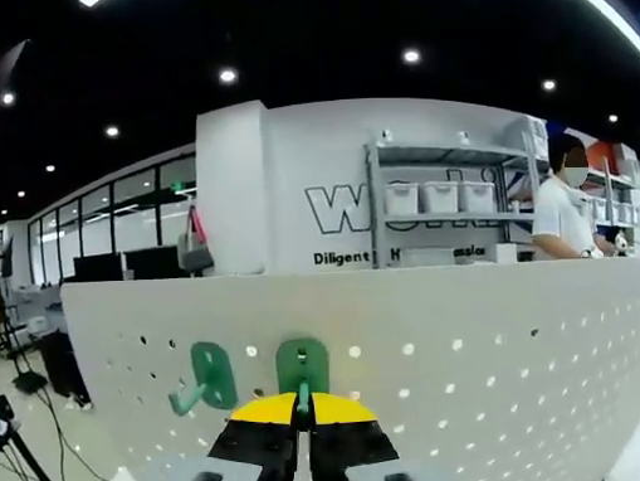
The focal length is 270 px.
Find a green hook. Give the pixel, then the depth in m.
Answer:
(303, 364), 0.116 m

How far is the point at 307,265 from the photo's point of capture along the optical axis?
2.59 metres

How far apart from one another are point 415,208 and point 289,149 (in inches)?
54.83

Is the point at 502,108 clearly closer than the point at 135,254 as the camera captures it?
Yes

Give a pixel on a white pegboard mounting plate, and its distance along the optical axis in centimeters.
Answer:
[501,360], 10.8 centimeters

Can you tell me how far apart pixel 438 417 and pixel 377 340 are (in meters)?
0.06

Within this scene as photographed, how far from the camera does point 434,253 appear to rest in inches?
81.06

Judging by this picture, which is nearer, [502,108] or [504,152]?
[504,152]

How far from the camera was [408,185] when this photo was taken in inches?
76.25

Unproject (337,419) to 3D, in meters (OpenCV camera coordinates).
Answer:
(0.007, 0.062, 0.077)

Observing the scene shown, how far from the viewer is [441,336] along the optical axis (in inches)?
4.40

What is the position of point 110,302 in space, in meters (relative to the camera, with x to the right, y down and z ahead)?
(-0.141, 0.038, 0.134)

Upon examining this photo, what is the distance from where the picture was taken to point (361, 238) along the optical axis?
8.311 ft

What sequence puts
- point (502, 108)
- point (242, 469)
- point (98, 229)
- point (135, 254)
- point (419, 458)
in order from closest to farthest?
point (242, 469) < point (419, 458) < point (502, 108) < point (135, 254) < point (98, 229)

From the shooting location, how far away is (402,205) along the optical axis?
77.02 inches

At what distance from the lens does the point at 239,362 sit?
12.4 cm

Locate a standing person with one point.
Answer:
(571,210)

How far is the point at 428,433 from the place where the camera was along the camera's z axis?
0.371ft

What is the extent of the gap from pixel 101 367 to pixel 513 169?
3.30 metres

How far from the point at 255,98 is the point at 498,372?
10.388 ft
